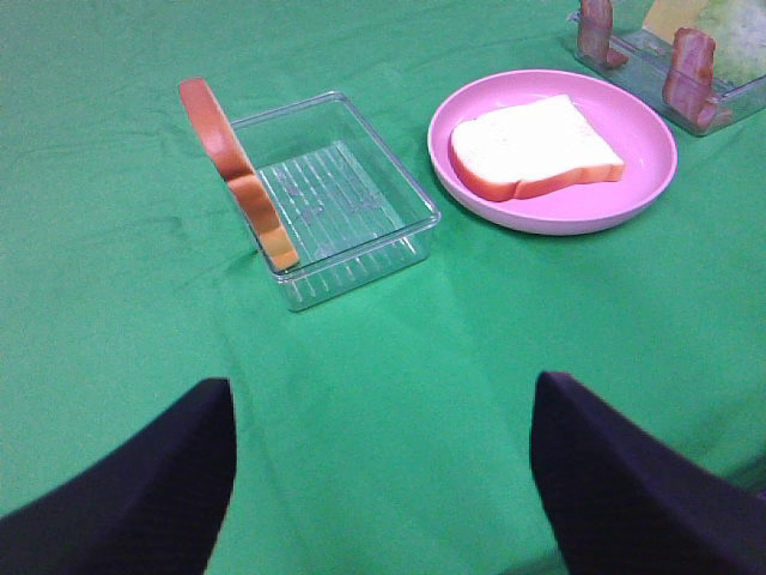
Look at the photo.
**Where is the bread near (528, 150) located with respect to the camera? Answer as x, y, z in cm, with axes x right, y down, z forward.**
(12.9, -9.7, 51.8)

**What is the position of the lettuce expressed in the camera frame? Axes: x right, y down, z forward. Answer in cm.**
(35.9, -24.0, 60.2)

